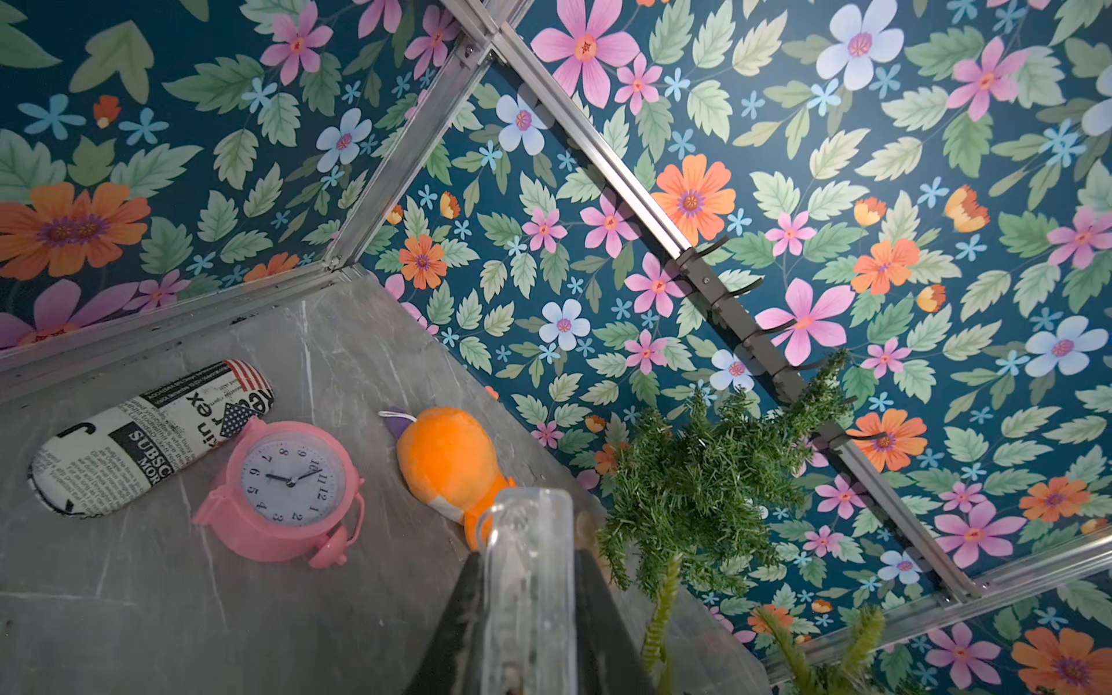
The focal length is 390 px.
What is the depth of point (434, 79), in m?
0.546
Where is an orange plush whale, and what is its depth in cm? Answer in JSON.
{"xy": [453, 476], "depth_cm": 41.7}
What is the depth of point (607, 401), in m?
0.711
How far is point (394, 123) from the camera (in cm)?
54.6
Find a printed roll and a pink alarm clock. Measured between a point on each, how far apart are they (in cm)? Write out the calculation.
Printed roll: at (110, 457), depth ≈ 26.3 cm
Pink alarm clock: at (287, 486), depth ≈ 32.9 cm
Difference in the image plane ≈ 8.8 cm
Depth difference = 32.9 − 26.3 = 6.6 cm
Total distance = √(difference in the image plane² + depth difference²) = √(8.8² + 6.6²) = 11.0 cm
